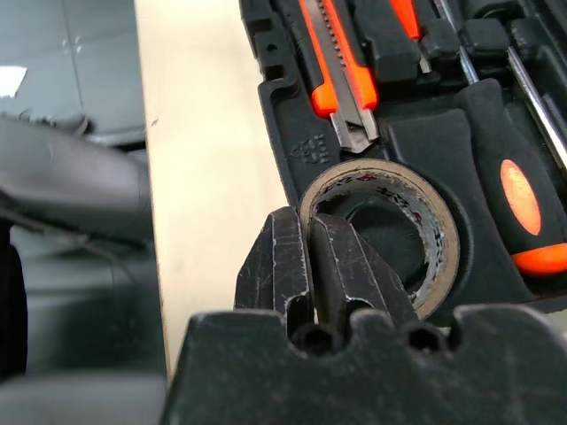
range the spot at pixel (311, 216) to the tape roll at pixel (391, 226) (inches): 1.4
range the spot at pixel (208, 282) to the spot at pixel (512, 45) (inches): 6.9
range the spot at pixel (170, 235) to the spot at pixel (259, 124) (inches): 2.6
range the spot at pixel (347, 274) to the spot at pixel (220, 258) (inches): 3.4
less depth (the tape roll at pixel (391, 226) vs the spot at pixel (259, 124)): tape roll at pixel (391, 226)
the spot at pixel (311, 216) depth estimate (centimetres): 12.1
